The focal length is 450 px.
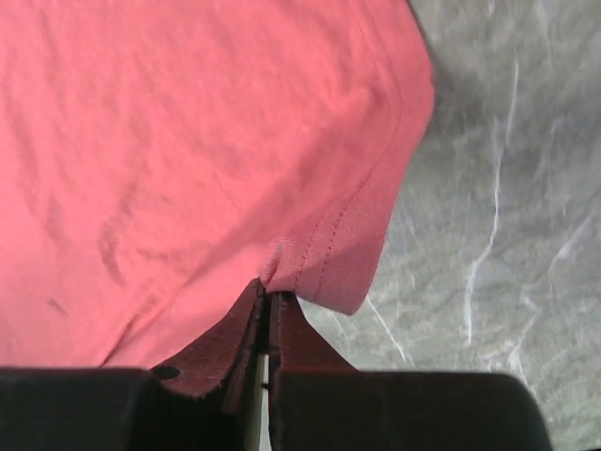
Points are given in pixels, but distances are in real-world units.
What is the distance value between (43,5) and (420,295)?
0.24 meters

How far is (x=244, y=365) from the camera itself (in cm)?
8.0

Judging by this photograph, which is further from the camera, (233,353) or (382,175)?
(382,175)

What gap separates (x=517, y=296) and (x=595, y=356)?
47 mm

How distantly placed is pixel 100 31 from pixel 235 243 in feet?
0.41

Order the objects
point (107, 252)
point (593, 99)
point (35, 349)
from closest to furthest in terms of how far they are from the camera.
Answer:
point (593, 99) → point (107, 252) → point (35, 349)

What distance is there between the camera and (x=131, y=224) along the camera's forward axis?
0.842ft

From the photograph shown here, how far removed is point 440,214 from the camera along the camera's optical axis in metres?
0.21

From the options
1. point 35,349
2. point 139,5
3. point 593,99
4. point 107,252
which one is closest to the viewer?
point 593,99

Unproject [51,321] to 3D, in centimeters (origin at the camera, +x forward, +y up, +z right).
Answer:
(30.4, -6.7, -17.4)

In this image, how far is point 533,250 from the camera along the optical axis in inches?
8.01

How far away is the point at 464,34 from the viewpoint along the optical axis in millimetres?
181

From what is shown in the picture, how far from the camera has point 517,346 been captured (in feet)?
0.72

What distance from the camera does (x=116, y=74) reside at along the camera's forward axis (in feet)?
0.74

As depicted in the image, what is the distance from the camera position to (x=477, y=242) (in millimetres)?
209

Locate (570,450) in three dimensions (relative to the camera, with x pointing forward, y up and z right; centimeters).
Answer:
(23.4, -11.7, 14.1)

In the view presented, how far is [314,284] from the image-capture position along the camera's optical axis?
0.15 meters

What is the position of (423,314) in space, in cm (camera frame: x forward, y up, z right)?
(22.8, -4.5, 6.2)

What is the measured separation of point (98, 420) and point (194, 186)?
214mm

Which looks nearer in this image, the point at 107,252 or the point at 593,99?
the point at 593,99

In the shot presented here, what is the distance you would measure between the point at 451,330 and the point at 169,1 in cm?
20.9

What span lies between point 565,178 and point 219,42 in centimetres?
16.3

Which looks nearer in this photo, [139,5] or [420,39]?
[420,39]
